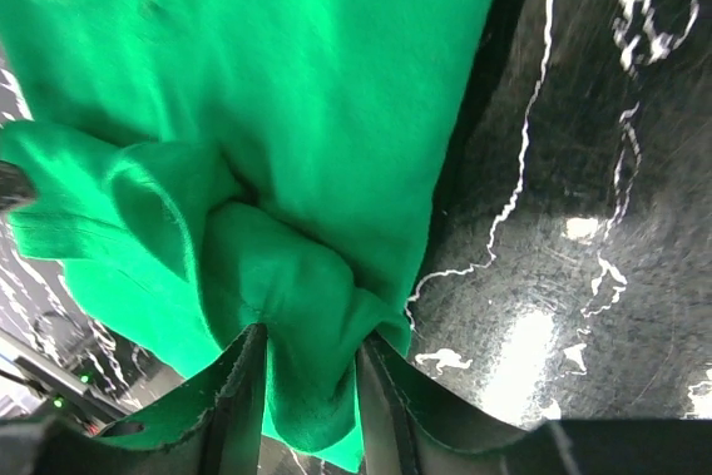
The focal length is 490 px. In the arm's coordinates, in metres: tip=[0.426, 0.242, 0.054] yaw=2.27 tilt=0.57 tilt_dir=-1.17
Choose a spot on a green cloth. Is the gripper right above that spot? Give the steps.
Green cloth: pixel (231, 151)
Going straight down, the gripper lands at: (310, 333)
Offset right in the picture ≈ -0.046 m
Offset up in the picture ≈ 0.036 m
Picture right, in the arm's axes = (cos(yaw), sin(yaw)) = (cos(2.27), sin(2.27)) = (-0.644, 0.765)
Picture up, in the arm's axes = (-sin(yaw), cos(yaw)) = (-0.765, -0.644)
Move = offset right * picture right + offset up * picture up = -0.046 * (-0.644, 0.765) + 0.036 * (-0.765, -0.644) = (0.002, -0.058) m
Goal = tip + move = (0.426, 0.242) + (0.002, -0.058) = (0.428, 0.184) m
Distance to move = sqrt(0.002^2 + (-0.058)^2) = 0.058 m
Lined up (within 0.02 m)? 0.058 >= 0.02, so no
